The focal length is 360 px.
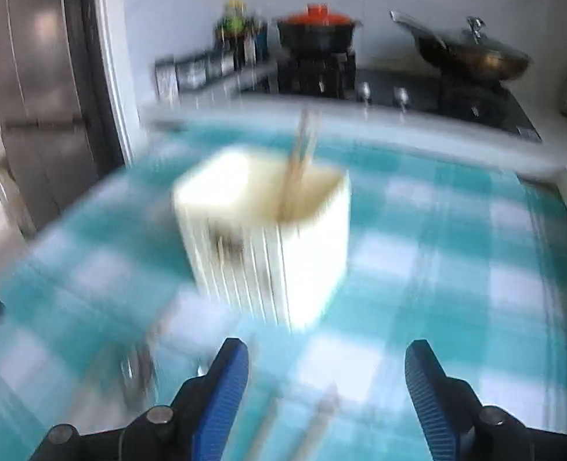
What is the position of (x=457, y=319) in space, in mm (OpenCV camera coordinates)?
(194, 99, 358)

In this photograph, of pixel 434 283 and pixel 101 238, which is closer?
pixel 434 283

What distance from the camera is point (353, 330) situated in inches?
14.29

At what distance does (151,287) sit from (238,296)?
13.1 centimetres

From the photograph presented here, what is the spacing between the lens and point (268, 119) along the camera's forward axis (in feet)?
2.519

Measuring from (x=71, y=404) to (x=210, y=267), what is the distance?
0.731 feet

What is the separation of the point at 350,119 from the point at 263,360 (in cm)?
52.9

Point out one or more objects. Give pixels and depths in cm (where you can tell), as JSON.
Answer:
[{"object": "wok", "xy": [471, 56], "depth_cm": 66.1}, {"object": "black pot", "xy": [317, 32], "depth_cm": 83.6}, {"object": "fridge", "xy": [36, 70]}]

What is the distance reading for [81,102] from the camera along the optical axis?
34.77 inches

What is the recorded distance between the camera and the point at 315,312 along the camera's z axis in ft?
1.218

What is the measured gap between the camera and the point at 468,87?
0.749 m

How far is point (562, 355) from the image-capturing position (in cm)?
29.2

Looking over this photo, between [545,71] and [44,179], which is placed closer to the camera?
[545,71]

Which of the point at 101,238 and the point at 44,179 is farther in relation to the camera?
the point at 44,179

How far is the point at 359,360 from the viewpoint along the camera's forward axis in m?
0.332

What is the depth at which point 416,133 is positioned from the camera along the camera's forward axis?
2.134 feet

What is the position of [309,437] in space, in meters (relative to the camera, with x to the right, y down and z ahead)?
(0.018, 0.179, 0.273)

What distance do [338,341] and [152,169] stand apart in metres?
0.533
